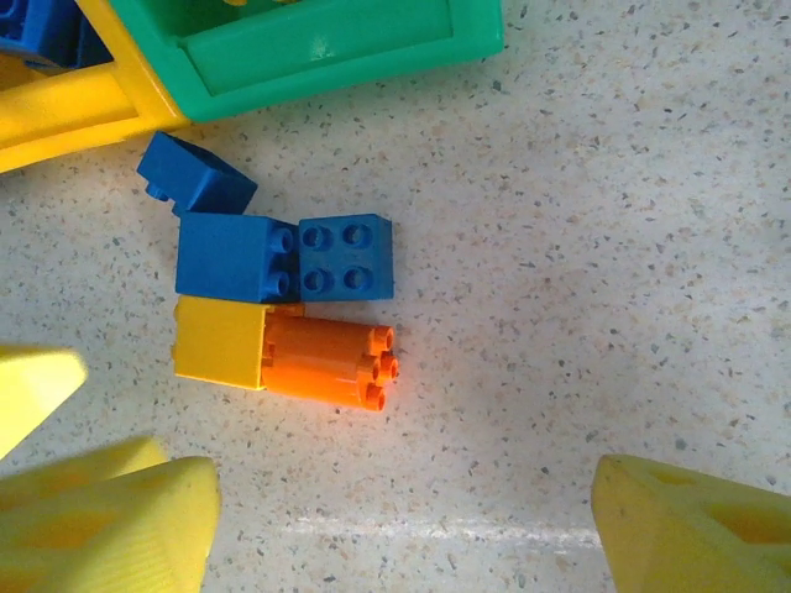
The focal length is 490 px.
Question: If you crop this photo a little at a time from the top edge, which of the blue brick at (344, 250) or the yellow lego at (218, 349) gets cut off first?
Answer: the blue brick

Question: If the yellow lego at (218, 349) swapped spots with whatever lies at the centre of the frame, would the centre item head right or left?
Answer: left

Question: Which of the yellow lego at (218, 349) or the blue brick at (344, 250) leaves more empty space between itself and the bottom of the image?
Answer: the blue brick

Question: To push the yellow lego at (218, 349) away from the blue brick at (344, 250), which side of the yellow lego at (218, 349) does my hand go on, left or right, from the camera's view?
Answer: right

